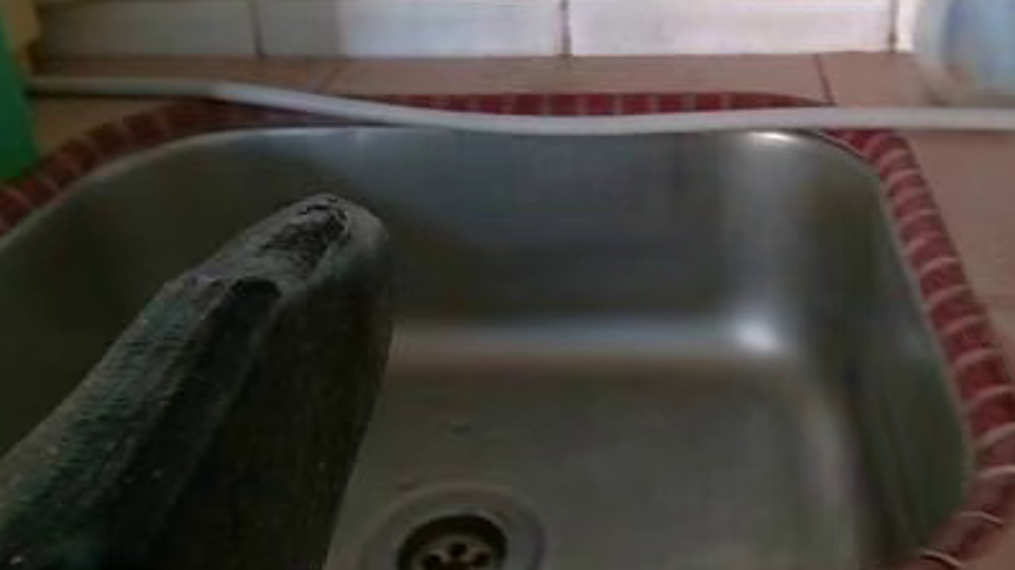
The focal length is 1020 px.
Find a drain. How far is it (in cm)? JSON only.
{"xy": [456, 553], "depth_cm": 47.2}
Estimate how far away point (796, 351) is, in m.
0.53
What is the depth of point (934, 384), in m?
0.34
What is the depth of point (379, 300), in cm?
9.7
